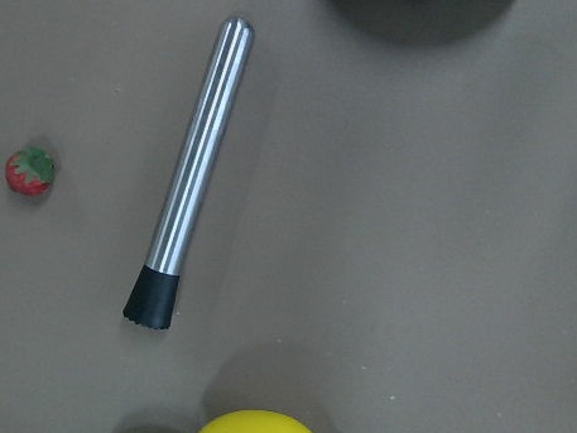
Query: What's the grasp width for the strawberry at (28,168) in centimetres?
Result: About 3.0 centimetres, judging by the image.
